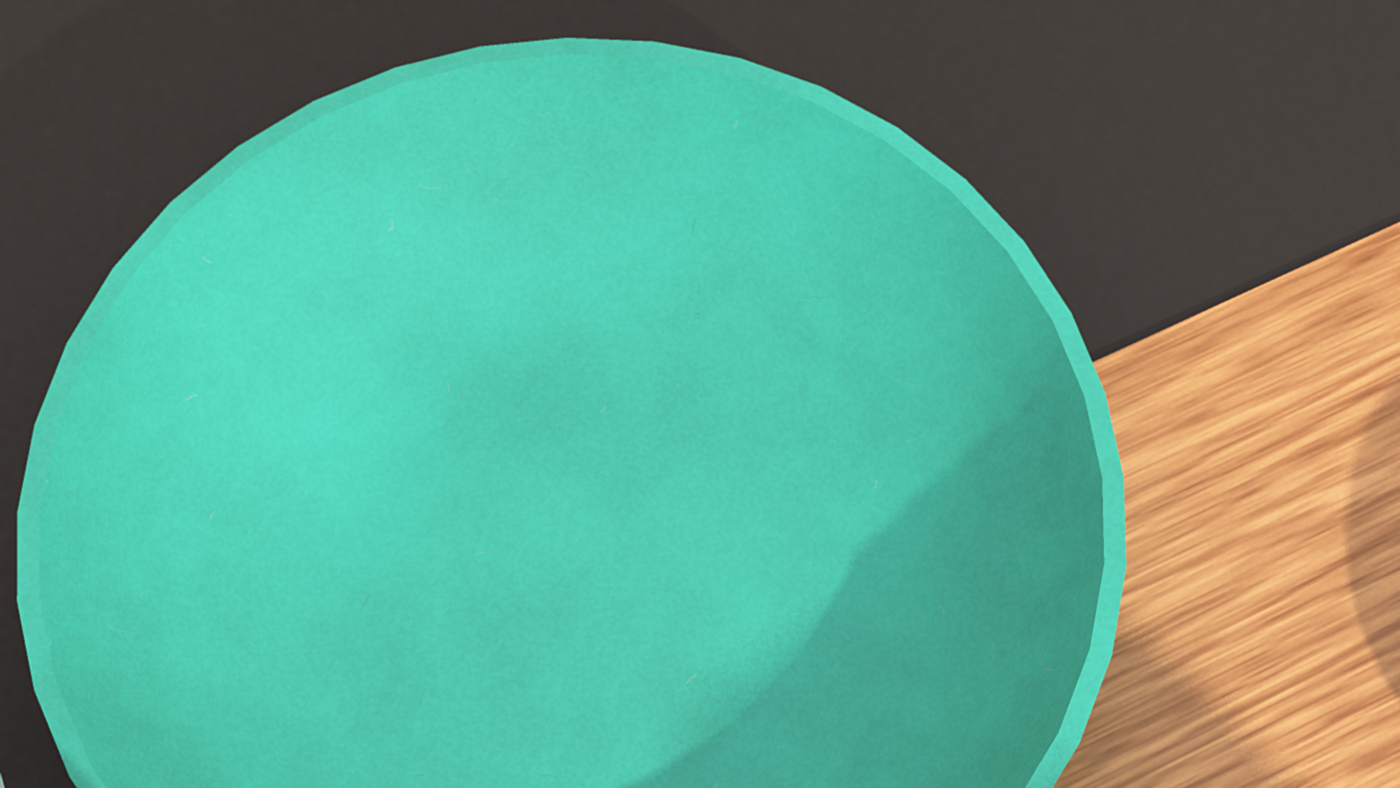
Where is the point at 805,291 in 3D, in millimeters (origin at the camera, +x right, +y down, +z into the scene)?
(16, -16, 372)

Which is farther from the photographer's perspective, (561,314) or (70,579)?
(561,314)

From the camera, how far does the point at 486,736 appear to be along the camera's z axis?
34.8 centimetres

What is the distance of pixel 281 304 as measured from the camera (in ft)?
1.201

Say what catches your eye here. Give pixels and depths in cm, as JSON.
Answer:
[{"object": "bowl", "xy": [573, 453], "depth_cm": 36.8}]

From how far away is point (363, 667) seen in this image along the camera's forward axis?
35.2 centimetres

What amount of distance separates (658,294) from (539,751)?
0.075 metres

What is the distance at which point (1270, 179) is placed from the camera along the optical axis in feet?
1.301

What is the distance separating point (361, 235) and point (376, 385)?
23 millimetres

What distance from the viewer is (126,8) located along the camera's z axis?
41.2 centimetres

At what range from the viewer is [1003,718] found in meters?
0.331

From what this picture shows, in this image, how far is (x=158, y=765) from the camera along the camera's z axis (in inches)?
12.89

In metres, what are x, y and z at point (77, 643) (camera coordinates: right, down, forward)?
(-0.085, 0.034, 0.329)

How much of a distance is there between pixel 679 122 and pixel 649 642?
0.080 m

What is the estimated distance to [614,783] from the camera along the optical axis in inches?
13.56

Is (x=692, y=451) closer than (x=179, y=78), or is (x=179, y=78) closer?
(x=692, y=451)

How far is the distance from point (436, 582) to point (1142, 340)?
0.117m

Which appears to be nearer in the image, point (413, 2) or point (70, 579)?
point (70, 579)
